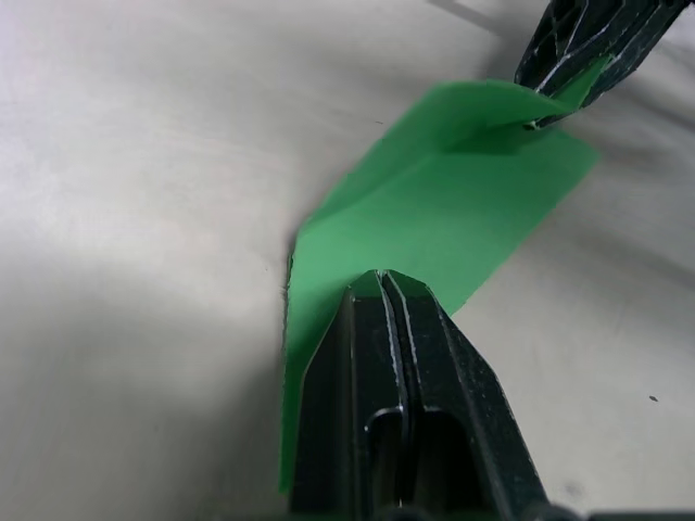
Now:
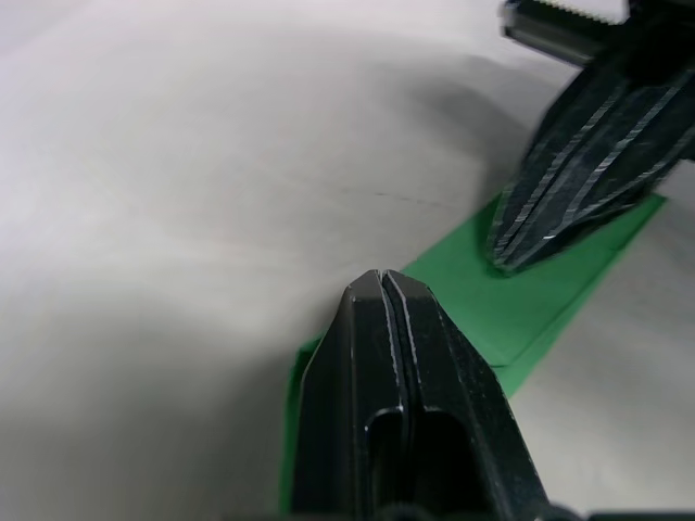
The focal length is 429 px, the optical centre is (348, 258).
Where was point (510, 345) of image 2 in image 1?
[458, 256]
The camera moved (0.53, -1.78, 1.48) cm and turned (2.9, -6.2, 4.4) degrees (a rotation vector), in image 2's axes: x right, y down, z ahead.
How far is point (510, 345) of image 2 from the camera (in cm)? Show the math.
Match in image 1: (458, 256)
Lens distortion: small
Without the rotation = (458, 256) rotated by (-2.9, 6.2, -4.4) degrees = (509, 267)
Disparity in y = 267 − 345 = -78 px
Pixels from centre = 267 − 258 = 9 px
Depth = (focal length × move down − pixels from centre × move ahead) / disparity = (429 × (-1.78) − 9 × 1.48) / (-78) = (-763.62 − 13.32) / (-78) = -776.94 / (-78) = 10.0 cm
